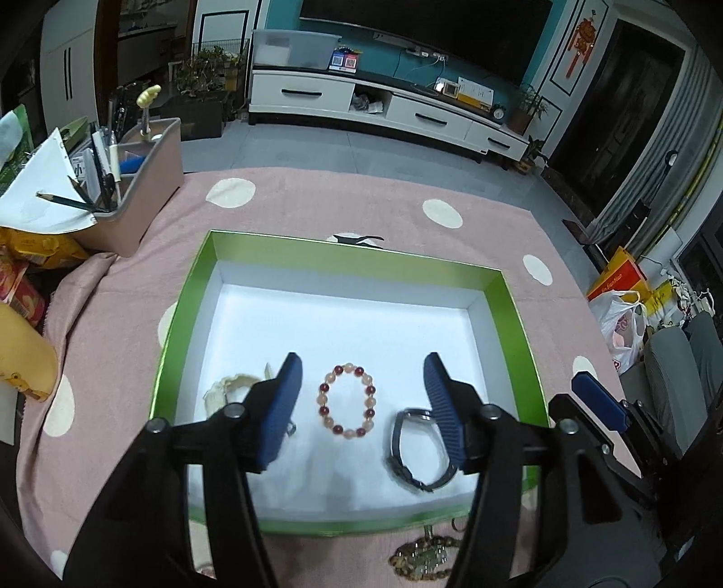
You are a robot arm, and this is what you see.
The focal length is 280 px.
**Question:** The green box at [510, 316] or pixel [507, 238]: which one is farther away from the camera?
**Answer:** pixel [507, 238]

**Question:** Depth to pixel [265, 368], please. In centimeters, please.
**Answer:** 21 centimeters

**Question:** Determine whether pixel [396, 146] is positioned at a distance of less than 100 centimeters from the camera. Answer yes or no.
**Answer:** no

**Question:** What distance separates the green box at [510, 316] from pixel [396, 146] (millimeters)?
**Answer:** 1676 millimeters

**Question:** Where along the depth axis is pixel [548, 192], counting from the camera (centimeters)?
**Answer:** 207 centimeters

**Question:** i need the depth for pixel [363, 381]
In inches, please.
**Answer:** 9 inches

